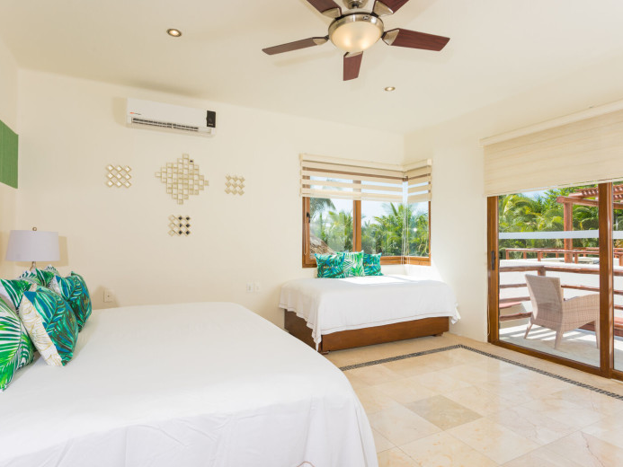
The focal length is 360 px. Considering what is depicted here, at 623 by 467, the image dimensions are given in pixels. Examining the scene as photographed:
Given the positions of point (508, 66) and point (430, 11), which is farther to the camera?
point (508, 66)

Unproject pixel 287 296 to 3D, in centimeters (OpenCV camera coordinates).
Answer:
(-27, 69, 392)

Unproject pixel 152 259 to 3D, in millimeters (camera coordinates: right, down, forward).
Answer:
(-1546, 249, 3494)

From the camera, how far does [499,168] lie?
3.63m

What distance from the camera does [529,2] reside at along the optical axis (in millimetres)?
2162

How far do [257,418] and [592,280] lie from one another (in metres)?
3.09

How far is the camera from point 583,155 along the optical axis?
9.73 ft

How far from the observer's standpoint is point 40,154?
10.3 ft

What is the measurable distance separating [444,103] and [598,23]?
1495 millimetres

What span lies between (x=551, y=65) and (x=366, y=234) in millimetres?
2599

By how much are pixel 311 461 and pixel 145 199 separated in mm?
2951

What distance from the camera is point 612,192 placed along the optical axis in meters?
2.84

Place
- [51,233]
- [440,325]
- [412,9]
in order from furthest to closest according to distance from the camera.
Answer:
[440,325] > [51,233] > [412,9]

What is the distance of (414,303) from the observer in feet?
12.4

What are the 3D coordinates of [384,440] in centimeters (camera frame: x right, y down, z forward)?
(40, 114, 199)

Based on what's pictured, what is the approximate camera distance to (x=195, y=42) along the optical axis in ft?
8.64

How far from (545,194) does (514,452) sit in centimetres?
236

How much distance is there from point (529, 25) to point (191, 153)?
9.84 ft

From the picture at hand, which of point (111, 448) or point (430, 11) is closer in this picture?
point (111, 448)

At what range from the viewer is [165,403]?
117 centimetres

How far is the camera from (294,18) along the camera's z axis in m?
2.35

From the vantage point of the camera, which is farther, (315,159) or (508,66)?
(315,159)

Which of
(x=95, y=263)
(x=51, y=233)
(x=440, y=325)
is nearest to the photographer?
(x=51, y=233)
